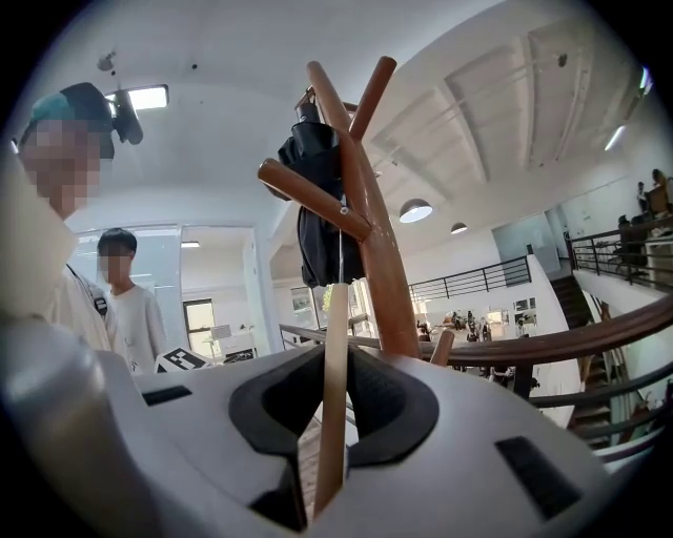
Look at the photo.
Along the camera's viewing axis, the point at (258, 243) is 75.7 inches out.
Along the camera's viewing axis, the slanting peg near (310, 194) is 3.9 inches out.
Along the camera's viewing axis, the point at (450, 162) is 115.5 inches out.
Along the camera's viewing axis, the point at (341, 373) is 3.6 inches out.
Along the camera's viewing axis, the point at (341, 204) is 4.7 inches out.
Along the camera's viewing axis, the point at (337, 209) is 4.6 inches out.
The camera is separated from the point at (367, 193) by 4.8 inches.
Straight-line distance, the point at (367, 193) to the slanting peg near (310, 194): 2.0 inches.
